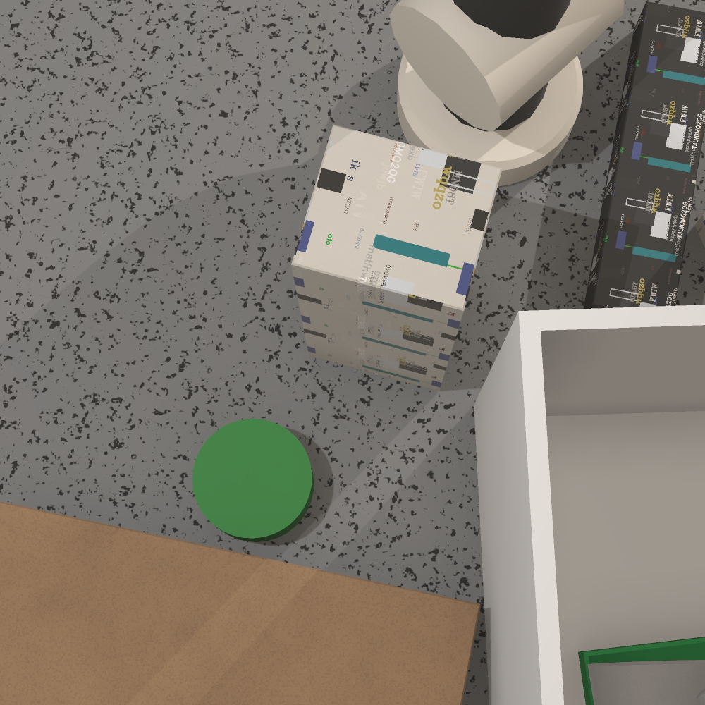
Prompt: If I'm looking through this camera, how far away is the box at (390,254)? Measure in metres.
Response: 0.570

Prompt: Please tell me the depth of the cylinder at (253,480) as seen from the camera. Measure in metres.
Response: 0.712

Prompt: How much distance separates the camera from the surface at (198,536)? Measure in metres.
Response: 0.735

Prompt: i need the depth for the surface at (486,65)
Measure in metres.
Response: 0.631

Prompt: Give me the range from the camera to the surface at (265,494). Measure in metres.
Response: 0.710

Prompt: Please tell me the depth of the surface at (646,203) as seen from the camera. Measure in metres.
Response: 0.732

